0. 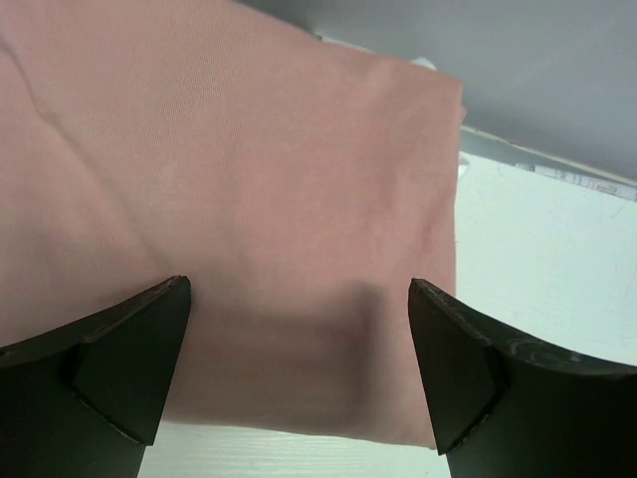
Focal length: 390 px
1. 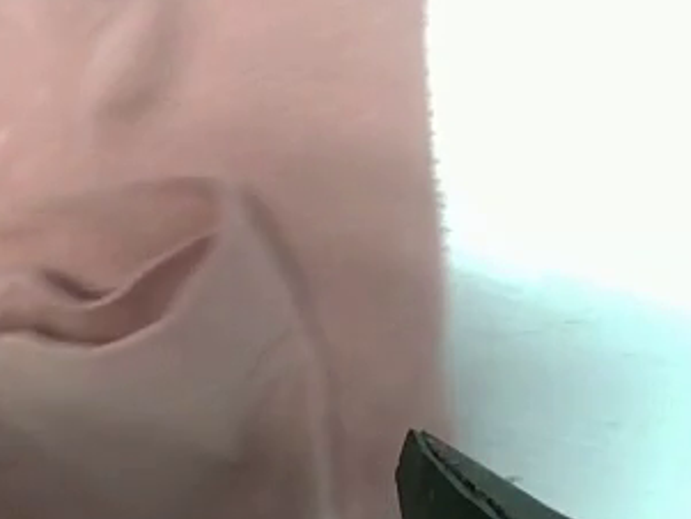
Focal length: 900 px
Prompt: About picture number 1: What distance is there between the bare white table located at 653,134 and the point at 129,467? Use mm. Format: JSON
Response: {"result_mm": 121}

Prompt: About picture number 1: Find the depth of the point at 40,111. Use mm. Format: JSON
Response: {"result_mm": 179}

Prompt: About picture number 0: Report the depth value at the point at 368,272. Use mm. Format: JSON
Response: {"result_mm": 190}

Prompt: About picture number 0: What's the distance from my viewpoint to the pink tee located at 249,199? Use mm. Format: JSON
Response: {"result_mm": 182}

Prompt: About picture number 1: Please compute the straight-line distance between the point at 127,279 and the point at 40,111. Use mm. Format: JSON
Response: {"result_mm": 39}

